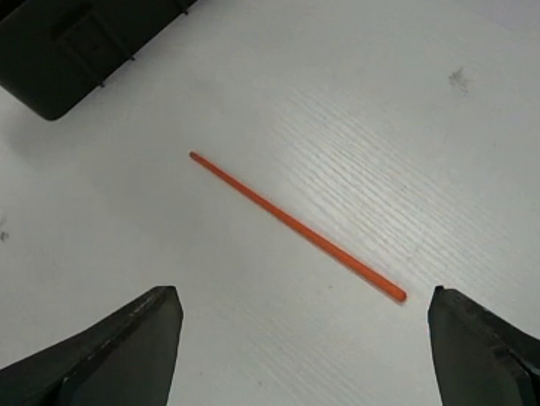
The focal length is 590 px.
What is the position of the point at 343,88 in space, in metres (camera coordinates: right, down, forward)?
(0.054, -0.083, 0.423)

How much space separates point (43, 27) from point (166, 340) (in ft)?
1.112

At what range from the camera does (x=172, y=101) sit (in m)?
0.457

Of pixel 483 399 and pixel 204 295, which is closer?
pixel 483 399

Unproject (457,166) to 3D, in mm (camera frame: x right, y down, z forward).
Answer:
(124, -24, 379)

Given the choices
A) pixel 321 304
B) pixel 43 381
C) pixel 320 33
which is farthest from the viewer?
pixel 320 33

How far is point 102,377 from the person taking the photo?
0.096 meters

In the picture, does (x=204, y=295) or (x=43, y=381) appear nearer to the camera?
(x=43, y=381)

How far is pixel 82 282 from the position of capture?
418mm

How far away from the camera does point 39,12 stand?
0.402 metres

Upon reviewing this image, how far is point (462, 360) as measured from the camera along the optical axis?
4.50 inches

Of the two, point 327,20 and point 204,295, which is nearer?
point 204,295

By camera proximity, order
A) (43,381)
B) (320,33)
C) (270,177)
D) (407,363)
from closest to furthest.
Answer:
(43,381), (407,363), (270,177), (320,33)

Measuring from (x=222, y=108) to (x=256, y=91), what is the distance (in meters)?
0.029

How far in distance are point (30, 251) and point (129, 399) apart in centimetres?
36.1

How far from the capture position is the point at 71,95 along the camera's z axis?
46.9 centimetres

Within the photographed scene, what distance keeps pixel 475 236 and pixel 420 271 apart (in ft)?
0.135

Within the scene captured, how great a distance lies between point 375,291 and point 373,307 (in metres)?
0.010

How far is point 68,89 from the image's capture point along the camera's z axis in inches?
18.30

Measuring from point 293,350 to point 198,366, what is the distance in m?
0.063

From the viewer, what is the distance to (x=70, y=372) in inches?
3.53

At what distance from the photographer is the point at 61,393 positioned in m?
0.083

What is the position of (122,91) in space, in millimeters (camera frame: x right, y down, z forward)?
(-117, -89, 473)
